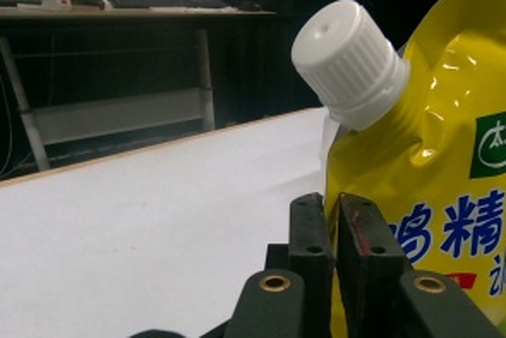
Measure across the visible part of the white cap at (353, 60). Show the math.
True size ~ 2.2 cm
Opposite edges: (315, 91), (383, 38)
Size in the image = sqrt((383 - 315)**2 + (91 - 38)**2) = 86 px
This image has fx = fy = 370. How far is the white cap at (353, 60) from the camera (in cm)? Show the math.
Distance from the camera = focal length * true size / size in the image = 370 * 2.2 / 86 = 9.5 cm
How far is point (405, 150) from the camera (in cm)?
11.4
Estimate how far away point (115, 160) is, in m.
0.456
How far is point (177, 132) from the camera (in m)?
1.787
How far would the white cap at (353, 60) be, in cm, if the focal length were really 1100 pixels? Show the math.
Distance from the camera = focal length * true size / size in the image = 1100 * 2.2 / 86 = 28.1 cm
